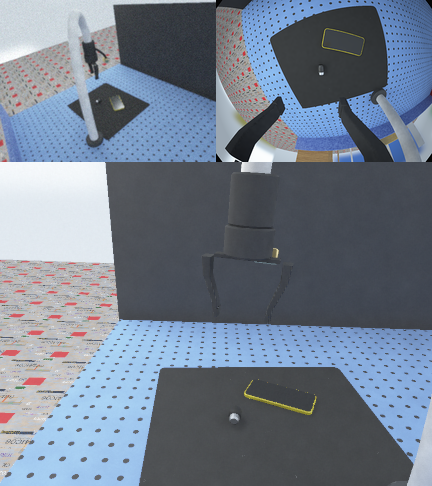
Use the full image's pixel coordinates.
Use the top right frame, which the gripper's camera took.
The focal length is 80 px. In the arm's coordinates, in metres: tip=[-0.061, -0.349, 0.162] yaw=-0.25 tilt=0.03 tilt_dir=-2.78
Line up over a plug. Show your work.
Plug: pixel (321, 69)
Where the gripper would land: (320, 67)
Gap right in the image ≈ 0.003 m
Gap up in the image ≈ -0.009 m
Image right, in the arm's axes = (cos(yaw), sin(yaw)) = (cos(-0.25), sin(-0.25)) = (0.969, -0.247)
Image up, in the arm's axes = (-sin(yaw), cos(yaw)) = (0.247, 0.969)
Move = gap right * image right + gap up * image up = 0.003 * (0.969, -0.247) + (-0.009) * (0.247, 0.969) = (0.001, -0.009) m
Goal = tip + move = (-0.061, -0.349) + (0.001, -0.009) = (-0.060, -0.358) m
Length of the move = sqrt(0.001^2 + (-0.009)^2) = 0.009 m
Already lined up (within 0.02 m)? 0.009 < 0.02, so yes
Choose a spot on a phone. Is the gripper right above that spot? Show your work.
Phone: pixel (343, 42)
Where the gripper would land: (320, 67)
Gap right in the image ≈ 0.078 m
Gap up in the image ≈ 0.084 m
Image right, in the arm's axes = (cos(yaw), sin(yaw)) = (cos(-0.25), sin(-0.25)) = (0.969, -0.247)
Image up, in the arm's axes = (-sin(yaw), cos(yaw)) = (0.247, 0.969)
Move = gap right * image right + gap up * image up = 0.078 * (0.969, -0.247) + 0.084 * (0.247, 0.969) = (0.096, 0.062) m
Goal = tip + move = (-0.061, -0.349) + (0.096, 0.062) = (0.035, -0.287) m
Length of the move = sqrt(0.096^2 + 0.062^2) = 0.114 m
Lined up (within 0.02 m)? 0.114 >= 0.02, so no
